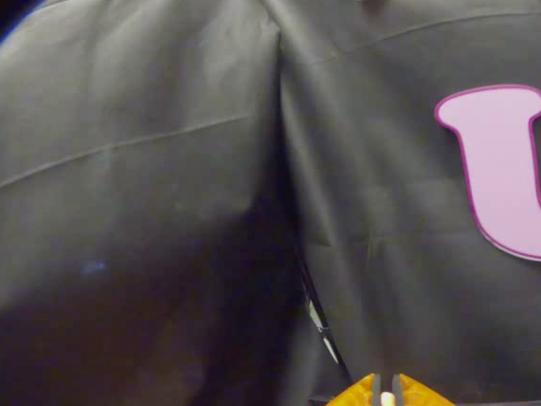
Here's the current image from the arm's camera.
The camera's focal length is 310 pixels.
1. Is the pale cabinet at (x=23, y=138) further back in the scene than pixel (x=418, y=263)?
I can't find the pale cabinet in this picture.
2. is there a black cloth wall here
Yes
